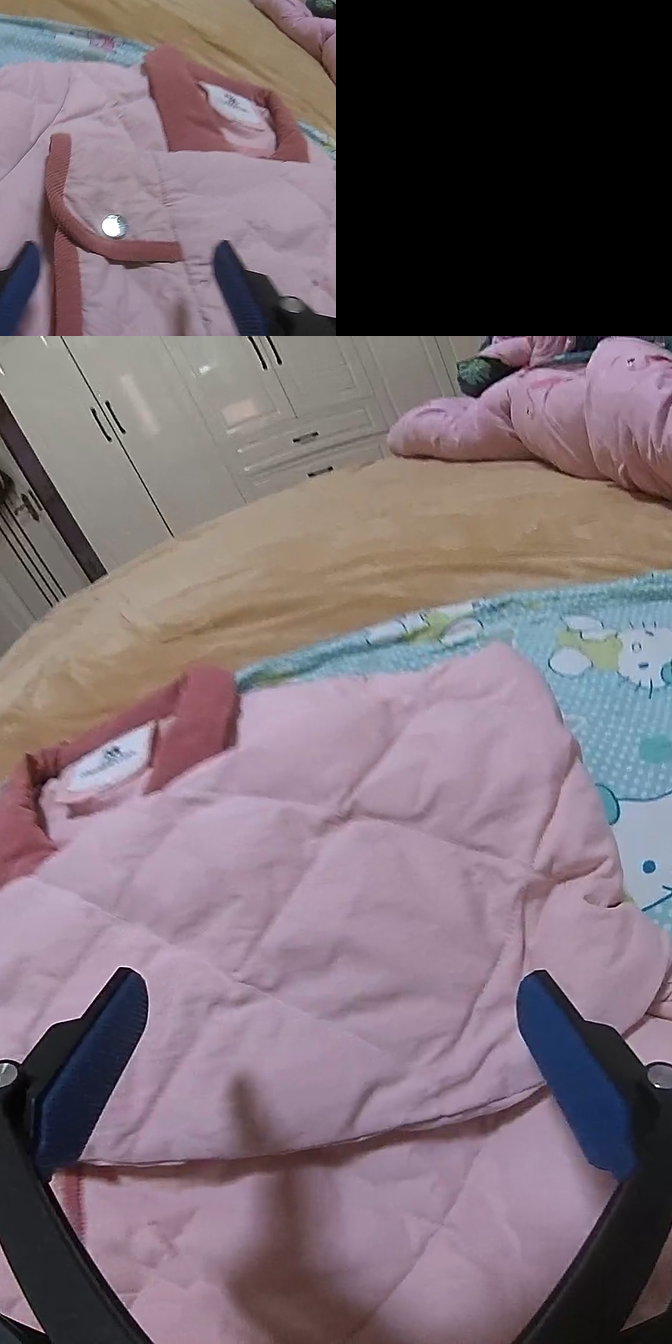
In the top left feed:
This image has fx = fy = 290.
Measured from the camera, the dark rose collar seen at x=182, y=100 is 0.263 m away.
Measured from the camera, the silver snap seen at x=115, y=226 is 0.148 m away.
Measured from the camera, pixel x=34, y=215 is 0.150 m away.
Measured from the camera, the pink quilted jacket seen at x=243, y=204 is 0.194 m away.
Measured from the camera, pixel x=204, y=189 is 0.191 m away.
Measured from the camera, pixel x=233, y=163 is 0.223 m away.
